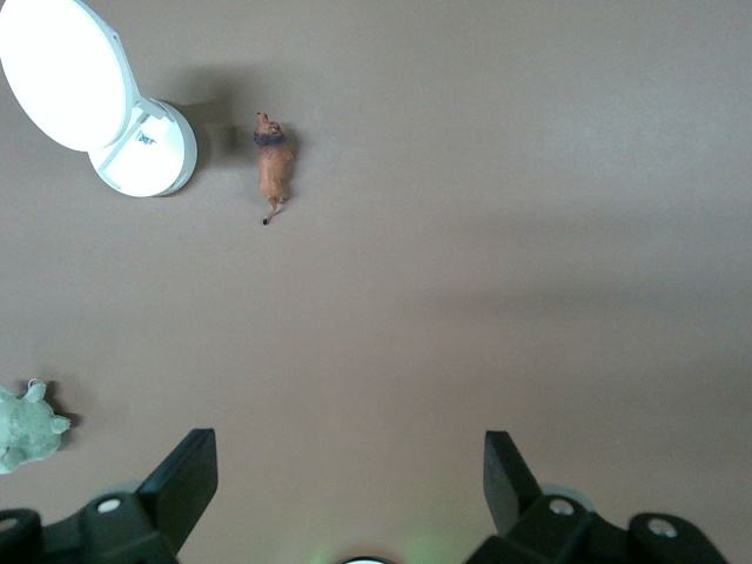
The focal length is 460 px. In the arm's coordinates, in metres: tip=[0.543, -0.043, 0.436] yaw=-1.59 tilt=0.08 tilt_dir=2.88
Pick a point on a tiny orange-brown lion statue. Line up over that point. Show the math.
Tiny orange-brown lion statue: pixel (270, 138)
Spot straight below the gripper: (378, 277)
Gap right in the image ≈ -0.114 m
Gap up in the image ≈ 0.170 m
Image right, in the arm's axes = (cos(yaw), sin(yaw)) = (cos(-1.59), sin(-1.59)) = (-0.019, -1.000)
Image up, in the arm's axes = (-sin(yaw), cos(yaw)) = (1.000, -0.019)
Move = gap right × image right + gap up × image up = -0.114 × (-0.019, -1.000) + 0.170 × (1.000, -0.019) = (0.172, 0.111) m
Target = tip + move = (0.543, -0.043) + (0.172, 0.111) = (0.715, 0.068) m
Distance to move = √(0.172² + 0.111²) = 0.205 m
Lined up before the move (within 0.02 m)? 0.205 ≥ 0.02, so no
